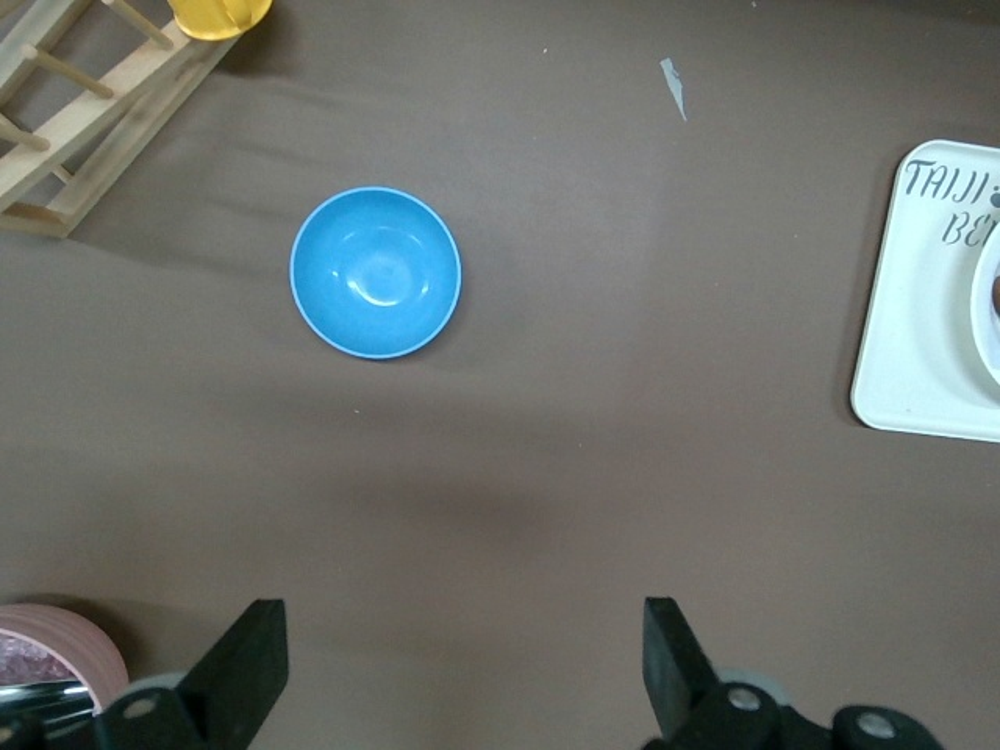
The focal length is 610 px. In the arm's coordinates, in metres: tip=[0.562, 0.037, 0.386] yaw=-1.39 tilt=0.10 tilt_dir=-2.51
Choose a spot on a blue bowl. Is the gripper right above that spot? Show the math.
Blue bowl: at (377, 266)
Going straight down, the gripper lands at: (474, 374)
Error right in the picture ≈ -0.079 m
Error up in the picture ≈ 0.098 m
Picture right, in the arm's axes = (cos(yaw), sin(yaw)) = (cos(-1.39), sin(-1.39)) = (0.180, -0.984)
Picture up, in the arm's axes = (-sin(yaw), cos(yaw)) = (0.984, 0.180)
Move = error right × picture right + error up × picture up = -0.079 × (0.180, -0.984) + 0.098 × (0.984, 0.180) = (0.082, 0.095) m
New position = tip + move = (0.562, 0.037) + (0.082, 0.095) = (0.644, 0.132) m
Length of the move = √(0.082² + 0.095²) = 0.125 m
Lined up (within 0.02 m)? 0.125 ≥ 0.02, so no
